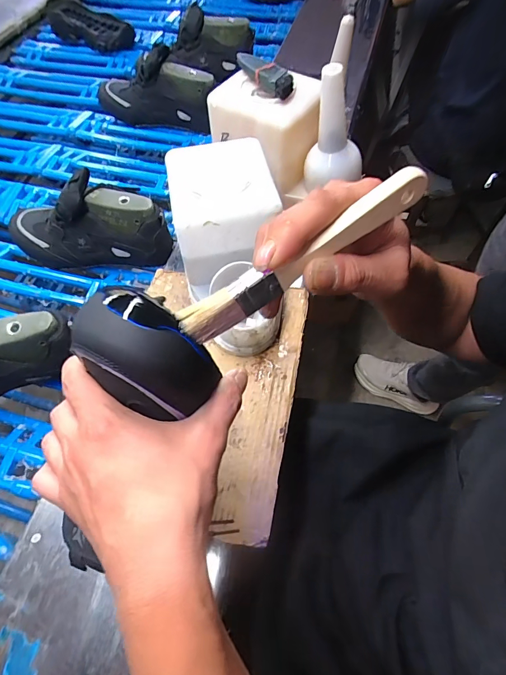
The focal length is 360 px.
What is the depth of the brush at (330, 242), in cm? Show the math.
Edge pixels: (183, 333), (428, 178)
Actual size parallel to the image plane: about 16.7 cm
Size in the image = sqrt((428 - 183)^2 + (333 - 178)^2) = 290 px
Distance from the camera = focal length * actual size / size in the image = 360 * 16.7 / 290 = 20.7 cm
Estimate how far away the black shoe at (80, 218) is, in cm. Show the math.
Edge pixels: (8, 226), (167, 223)
Actual size parallel to the image plane: about 25.9 cm
Size in the image = sqrt((167 - 8)^2 + (226 - 223)^2) = 159 px
Distance from the camera = focal length * actual size / size in the image = 360 * 25.9 / 159 = 58.6 cm
